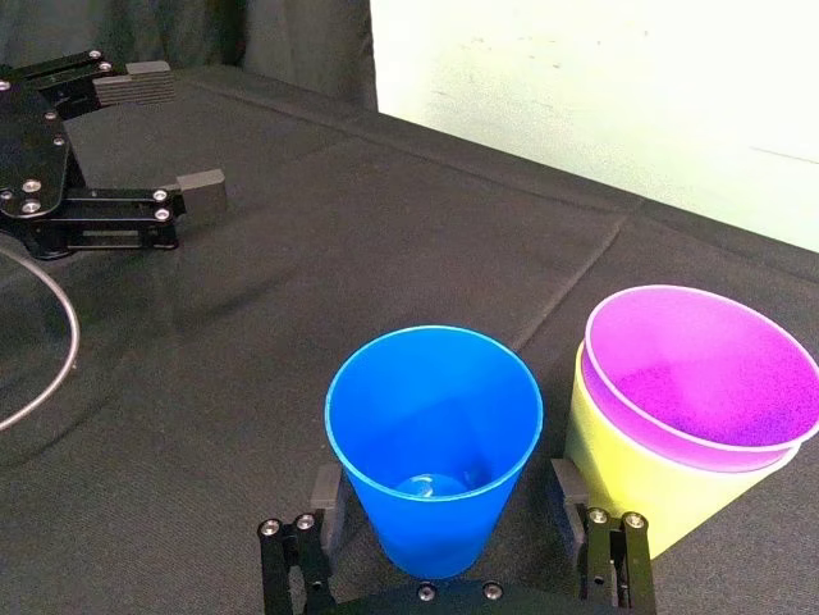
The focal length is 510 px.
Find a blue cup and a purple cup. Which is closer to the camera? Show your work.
Blue cup: pixel (434, 424), depth ≈ 19.9 cm
Purple cup: pixel (698, 372), depth ≈ 17.4 cm
Depths: 17.4 < 19.9
Closer to the camera: purple cup
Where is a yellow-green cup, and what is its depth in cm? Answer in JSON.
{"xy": [627, 481], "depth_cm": 14.4}
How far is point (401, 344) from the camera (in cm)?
17.2
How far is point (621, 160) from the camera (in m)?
0.652
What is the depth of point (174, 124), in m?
0.513
